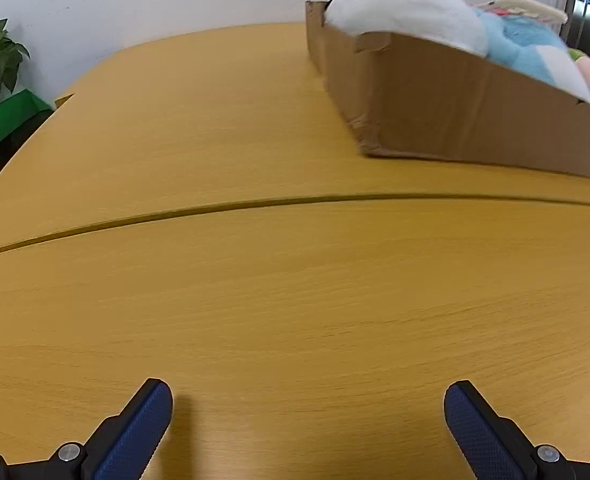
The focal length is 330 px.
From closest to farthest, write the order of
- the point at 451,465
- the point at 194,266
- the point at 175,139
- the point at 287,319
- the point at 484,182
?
the point at 451,465
the point at 287,319
the point at 194,266
the point at 484,182
the point at 175,139

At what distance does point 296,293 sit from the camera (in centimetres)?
14.1

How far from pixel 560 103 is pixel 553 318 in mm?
169

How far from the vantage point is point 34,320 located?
0.13 m

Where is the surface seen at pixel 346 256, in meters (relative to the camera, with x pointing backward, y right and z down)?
(-0.156, 0.024, 0.008)

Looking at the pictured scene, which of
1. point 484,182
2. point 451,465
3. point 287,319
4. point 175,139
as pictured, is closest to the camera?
point 451,465

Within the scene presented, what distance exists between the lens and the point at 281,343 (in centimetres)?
12.4

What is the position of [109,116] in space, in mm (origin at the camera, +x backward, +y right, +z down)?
(-305, -202, -141)

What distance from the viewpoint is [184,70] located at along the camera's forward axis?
402 mm

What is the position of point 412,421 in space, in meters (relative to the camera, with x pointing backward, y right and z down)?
(-0.101, 0.042, 0.064)

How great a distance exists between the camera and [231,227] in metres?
0.17

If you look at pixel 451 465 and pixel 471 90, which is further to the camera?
pixel 471 90

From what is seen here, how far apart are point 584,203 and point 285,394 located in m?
0.28

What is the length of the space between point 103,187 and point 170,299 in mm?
122

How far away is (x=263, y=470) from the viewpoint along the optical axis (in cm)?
9.0

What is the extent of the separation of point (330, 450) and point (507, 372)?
82mm

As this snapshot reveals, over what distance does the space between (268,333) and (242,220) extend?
0.07 meters

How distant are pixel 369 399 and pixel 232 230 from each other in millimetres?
106

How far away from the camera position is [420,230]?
0.17 m

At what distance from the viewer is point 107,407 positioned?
0.10 meters

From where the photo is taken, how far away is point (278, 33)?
0.59 metres

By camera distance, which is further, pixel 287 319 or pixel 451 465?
pixel 287 319
